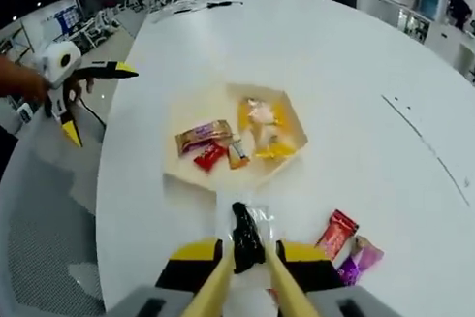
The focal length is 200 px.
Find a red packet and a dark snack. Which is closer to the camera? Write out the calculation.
Red packet: at (214, 151), depth ≈ 27.8 cm
Dark snack: at (249, 253), depth ≈ 12.7 cm
Compare the depths: 12.7 < 27.8
Closer to the camera: dark snack
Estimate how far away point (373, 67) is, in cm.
43.2
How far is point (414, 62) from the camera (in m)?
0.46
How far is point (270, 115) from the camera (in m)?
0.31
